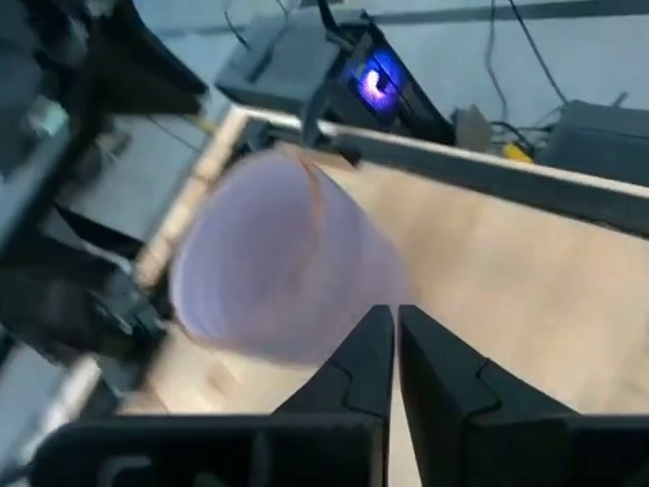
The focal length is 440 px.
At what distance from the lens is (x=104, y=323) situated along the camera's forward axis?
60.1cm

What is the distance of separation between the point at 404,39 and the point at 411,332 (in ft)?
7.037

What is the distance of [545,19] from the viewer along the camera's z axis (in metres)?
1.533

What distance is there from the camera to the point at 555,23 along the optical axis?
1500 mm

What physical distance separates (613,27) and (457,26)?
632mm

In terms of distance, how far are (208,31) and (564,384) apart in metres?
3.099

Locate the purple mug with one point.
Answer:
[272, 264]

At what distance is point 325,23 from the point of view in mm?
1052

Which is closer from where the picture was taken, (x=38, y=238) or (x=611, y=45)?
(x=38, y=238)

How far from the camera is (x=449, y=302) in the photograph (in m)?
0.230

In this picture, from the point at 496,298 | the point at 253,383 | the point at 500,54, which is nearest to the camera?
the point at 496,298

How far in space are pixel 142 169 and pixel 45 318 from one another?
217.6cm

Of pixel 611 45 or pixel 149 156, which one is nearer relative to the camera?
pixel 611 45

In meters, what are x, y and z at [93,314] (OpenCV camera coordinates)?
(-0.297, 0.092, 0.589)

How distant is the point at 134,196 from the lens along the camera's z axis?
8.061 feet

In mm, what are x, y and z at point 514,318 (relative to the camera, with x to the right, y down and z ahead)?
(91, 36, 204)

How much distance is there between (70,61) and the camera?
0.829ft

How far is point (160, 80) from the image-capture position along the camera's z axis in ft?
0.936
